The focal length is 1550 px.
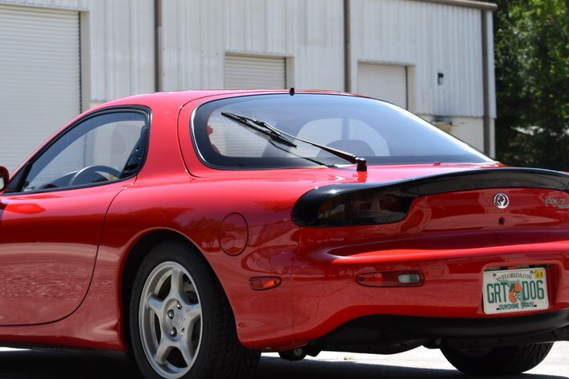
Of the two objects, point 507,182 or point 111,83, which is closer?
point 507,182

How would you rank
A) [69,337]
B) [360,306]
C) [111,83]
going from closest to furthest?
[360,306], [69,337], [111,83]

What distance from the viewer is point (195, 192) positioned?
675 centimetres

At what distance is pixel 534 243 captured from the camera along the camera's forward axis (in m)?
6.71

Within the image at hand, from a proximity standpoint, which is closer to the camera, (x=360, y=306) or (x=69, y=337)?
(x=360, y=306)

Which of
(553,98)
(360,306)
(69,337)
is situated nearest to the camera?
(360,306)

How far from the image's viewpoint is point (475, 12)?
50524 millimetres

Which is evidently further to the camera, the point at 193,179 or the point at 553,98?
the point at 553,98

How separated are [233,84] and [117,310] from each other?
35.8 m

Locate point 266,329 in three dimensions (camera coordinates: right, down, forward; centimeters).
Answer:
(-7, 58, 640)

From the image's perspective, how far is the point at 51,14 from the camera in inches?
1460

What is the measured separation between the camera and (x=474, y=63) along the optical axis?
49968mm

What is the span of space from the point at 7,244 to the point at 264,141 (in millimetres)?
1537

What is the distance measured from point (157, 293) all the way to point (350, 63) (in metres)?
38.4

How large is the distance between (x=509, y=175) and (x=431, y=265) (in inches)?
24.8

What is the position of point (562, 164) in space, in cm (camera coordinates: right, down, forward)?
(1085, -98, 6086)

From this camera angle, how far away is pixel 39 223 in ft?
24.8

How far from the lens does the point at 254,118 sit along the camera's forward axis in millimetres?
7220

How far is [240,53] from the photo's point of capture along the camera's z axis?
42.0 meters

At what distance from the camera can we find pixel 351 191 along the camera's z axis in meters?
6.36

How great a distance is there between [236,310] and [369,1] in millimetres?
40008

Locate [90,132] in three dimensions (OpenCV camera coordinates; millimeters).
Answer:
(-985, -290, 7863)

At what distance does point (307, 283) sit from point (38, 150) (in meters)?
2.38
